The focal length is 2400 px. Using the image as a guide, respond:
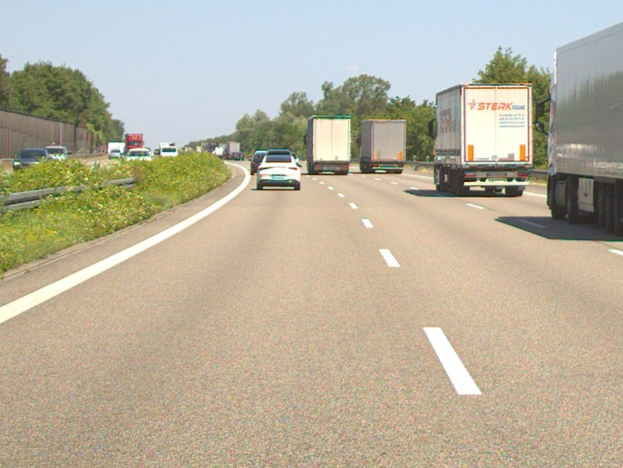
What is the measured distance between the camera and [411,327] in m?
20.7

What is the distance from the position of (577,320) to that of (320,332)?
2.76 metres

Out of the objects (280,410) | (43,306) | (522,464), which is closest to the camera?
(522,464)

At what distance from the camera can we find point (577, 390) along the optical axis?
15470mm

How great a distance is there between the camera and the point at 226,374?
54.1 feet

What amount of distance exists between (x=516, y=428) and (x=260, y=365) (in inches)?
165

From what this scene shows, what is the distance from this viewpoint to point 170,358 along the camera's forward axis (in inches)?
704

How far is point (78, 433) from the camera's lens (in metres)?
13.0

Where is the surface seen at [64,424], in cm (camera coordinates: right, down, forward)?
(-138, 106, 1360)

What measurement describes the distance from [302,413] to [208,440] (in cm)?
152

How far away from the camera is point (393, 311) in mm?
22852

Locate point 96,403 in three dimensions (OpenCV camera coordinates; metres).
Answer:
(-1.29, 1.01, 14.58)

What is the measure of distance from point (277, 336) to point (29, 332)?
2.12 metres

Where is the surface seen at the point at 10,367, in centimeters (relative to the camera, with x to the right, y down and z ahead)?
(-213, 93, 1713)

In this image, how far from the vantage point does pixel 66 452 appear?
12.2m

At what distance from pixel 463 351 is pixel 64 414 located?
528cm

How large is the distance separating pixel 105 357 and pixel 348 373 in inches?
82.4

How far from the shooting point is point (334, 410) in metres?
14.3

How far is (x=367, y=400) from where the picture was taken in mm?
14807

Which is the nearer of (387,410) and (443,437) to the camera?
(443,437)

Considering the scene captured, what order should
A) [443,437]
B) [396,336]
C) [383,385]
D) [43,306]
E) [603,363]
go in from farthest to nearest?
[43,306] > [396,336] > [603,363] > [383,385] > [443,437]

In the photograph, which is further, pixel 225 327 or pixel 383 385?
pixel 225 327

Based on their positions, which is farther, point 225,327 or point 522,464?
point 225,327
